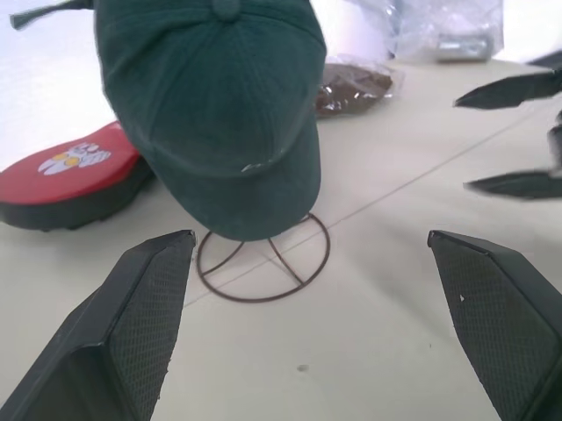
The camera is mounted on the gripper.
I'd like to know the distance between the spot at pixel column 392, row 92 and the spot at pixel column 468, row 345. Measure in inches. About 24.9 in
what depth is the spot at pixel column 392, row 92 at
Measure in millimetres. About 639 mm
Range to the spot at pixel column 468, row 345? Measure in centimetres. About 8.3 cm
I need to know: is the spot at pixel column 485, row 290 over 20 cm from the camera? No
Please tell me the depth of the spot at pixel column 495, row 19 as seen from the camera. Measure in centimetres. About 71.2 cm
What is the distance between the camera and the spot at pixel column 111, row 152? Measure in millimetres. About 493 mm
